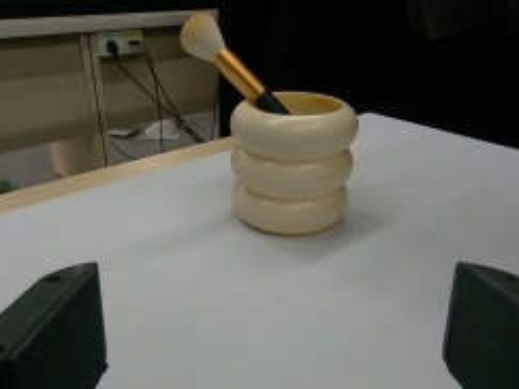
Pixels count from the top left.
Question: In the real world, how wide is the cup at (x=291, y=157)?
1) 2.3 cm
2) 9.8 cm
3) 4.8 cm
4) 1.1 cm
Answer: 2)

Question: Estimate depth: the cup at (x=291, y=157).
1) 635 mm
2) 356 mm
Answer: 2)

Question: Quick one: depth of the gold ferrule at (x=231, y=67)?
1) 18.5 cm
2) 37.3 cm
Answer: 2)

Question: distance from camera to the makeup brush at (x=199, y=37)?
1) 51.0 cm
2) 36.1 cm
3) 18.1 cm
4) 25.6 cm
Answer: 2)

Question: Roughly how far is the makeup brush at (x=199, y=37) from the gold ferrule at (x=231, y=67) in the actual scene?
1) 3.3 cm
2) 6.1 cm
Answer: 1)

